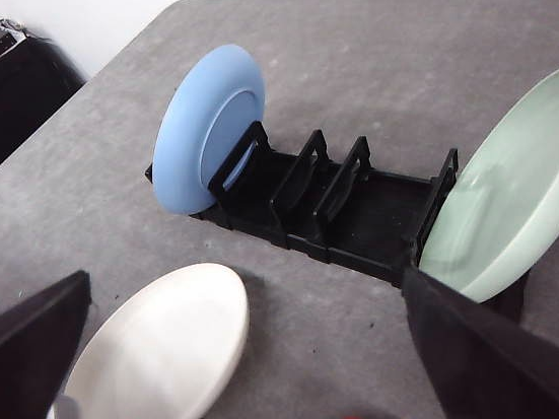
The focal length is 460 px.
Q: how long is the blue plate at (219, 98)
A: Roughly 18.3 cm.
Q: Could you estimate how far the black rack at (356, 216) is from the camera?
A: Roughly 47.7 cm.
